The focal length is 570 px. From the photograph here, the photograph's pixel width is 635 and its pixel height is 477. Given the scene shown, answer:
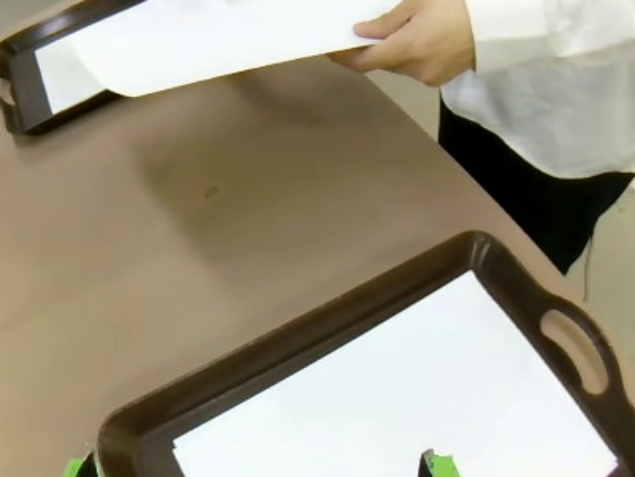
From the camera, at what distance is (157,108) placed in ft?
2.27

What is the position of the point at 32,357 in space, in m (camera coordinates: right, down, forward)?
(-0.273, 0.111, 0.494)

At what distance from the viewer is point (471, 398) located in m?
0.44

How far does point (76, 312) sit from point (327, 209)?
0.881ft

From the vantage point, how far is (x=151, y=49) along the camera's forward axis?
468mm

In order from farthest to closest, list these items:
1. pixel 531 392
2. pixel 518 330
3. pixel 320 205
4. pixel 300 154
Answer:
1. pixel 300 154
2. pixel 320 205
3. pixel 518 330
4. pixel 531 392

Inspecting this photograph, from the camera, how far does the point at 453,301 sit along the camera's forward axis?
1.619 feet

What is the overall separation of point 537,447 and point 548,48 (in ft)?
1.05

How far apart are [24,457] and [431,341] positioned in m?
0.37

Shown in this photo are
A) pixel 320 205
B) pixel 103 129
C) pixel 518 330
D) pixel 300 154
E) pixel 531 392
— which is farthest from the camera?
pixel 103 129

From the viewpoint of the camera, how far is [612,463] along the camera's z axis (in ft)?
1.29

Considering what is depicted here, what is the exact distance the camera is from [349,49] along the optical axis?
45.7cm

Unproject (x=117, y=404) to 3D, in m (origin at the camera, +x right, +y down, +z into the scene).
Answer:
(-0.173, 0.144, 0.461)

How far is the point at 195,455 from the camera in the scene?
0.42 meters

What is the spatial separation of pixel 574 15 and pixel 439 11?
0.11 metres

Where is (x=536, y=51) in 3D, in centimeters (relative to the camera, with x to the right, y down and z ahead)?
(18.1, -15.5, 43.2)

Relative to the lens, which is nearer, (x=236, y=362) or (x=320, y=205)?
(x=236, y=362)

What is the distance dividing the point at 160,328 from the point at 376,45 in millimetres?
312

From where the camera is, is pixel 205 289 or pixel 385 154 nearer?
pixel 205 289

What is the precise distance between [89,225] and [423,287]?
355mm

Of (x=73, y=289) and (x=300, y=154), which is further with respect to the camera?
(x=300, y=154)

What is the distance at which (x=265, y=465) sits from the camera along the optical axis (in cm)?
41.7

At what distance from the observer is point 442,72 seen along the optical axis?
1.489ft
